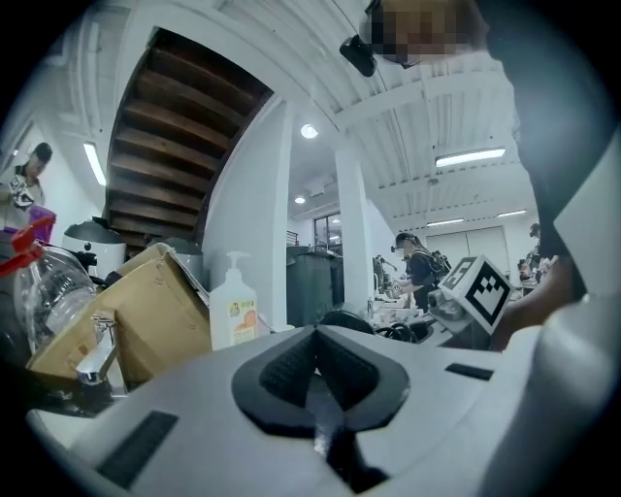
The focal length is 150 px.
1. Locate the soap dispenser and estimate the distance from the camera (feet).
(233,311), 0.9 ft
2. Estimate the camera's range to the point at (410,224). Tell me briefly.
12.6 ft from the camera.
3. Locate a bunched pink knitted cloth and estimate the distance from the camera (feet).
I can't see the bunched pink knitted cloth here.
